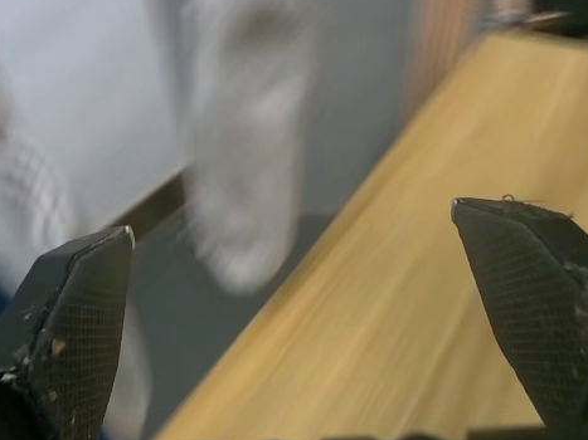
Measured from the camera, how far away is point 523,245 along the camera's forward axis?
8.3 cm

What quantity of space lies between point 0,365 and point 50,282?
0.014 meters

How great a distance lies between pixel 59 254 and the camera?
79 mm

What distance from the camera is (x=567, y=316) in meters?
0.073

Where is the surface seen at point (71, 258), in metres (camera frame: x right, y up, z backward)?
(-0.036, -0.006, -0.077)

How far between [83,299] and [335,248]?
0.861 ft

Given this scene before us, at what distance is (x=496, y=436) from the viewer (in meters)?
0.061

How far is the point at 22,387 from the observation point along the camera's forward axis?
6.0 cm

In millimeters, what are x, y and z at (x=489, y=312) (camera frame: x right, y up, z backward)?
(39, -19, -103)

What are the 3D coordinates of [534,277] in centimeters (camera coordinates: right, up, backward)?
(3.7, -0.9, -8.0)

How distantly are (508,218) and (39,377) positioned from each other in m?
0.078

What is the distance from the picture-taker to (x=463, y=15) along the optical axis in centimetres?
45.6

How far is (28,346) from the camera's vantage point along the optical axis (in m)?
0.061

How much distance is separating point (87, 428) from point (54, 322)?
0.066ft

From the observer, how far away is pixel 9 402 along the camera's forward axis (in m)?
0.061

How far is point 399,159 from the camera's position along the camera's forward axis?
1.319ft
